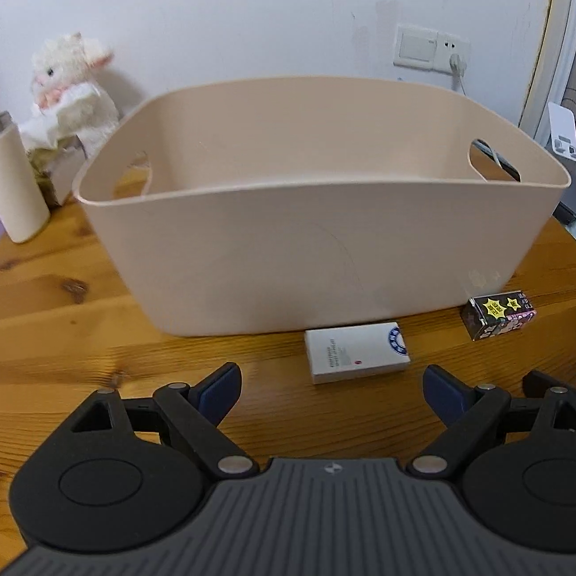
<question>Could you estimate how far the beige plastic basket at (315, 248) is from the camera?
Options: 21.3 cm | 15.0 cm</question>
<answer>15.0 cm</answer>
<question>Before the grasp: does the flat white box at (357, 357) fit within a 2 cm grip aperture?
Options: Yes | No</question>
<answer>No</answer>
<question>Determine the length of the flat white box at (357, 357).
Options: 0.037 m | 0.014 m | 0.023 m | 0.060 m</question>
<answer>0.060 m</answer>
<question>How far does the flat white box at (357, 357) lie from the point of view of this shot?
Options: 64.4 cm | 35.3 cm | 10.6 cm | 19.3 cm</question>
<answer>19.3 cm</answer>
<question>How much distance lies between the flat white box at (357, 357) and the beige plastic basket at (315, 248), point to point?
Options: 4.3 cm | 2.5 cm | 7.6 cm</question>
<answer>7.6 cm</answer>
